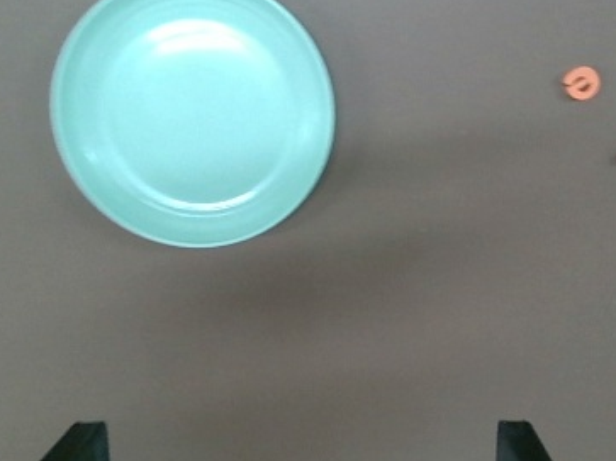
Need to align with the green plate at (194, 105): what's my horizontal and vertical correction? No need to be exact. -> 103 mm to the left, 94 mm up
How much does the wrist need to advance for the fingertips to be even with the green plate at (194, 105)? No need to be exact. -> 331 mm
